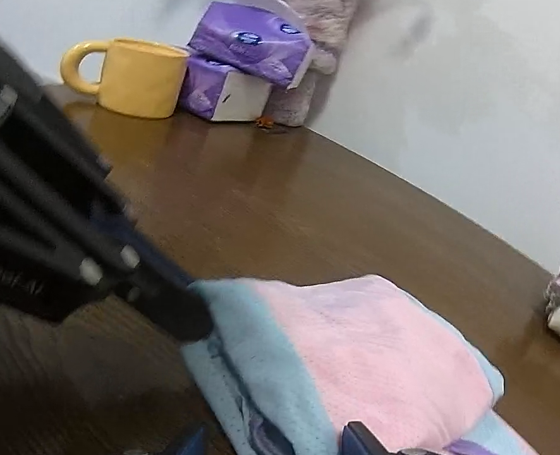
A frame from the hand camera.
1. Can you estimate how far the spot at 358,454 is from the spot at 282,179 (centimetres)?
approx 37.4 cm
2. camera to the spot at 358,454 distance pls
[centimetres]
Depth: 11.2 cm.
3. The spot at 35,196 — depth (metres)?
0.109 m, roughly.
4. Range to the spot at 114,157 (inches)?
Around 15.0 in.
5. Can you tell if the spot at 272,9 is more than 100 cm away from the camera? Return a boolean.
False
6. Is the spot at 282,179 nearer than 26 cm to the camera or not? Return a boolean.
False
